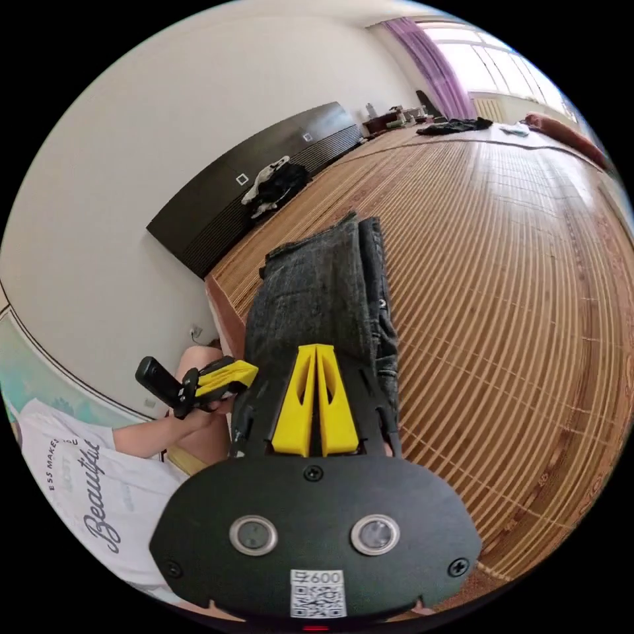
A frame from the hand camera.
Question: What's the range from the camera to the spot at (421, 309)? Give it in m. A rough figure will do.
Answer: It's about 0.24 meters away.

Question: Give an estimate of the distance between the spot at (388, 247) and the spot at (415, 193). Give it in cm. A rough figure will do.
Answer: Roughly 25 centimeters.

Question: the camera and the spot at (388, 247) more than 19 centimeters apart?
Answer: Yes.

